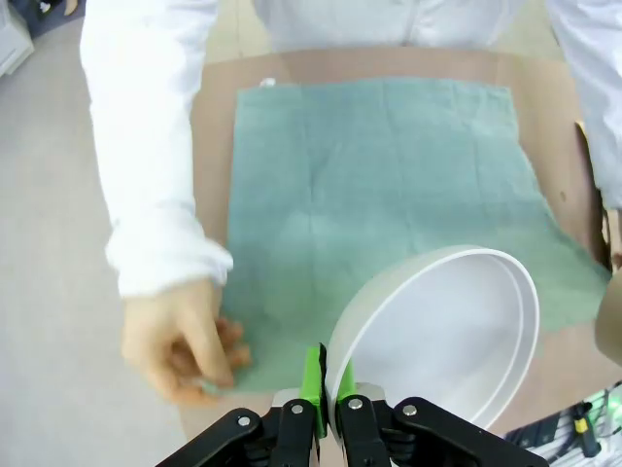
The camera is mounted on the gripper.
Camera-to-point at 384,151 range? That's 46.6 centimeters.
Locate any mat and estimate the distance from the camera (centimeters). 379,186, 46.2 centimeters
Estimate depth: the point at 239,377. About 42.9 centimeters.
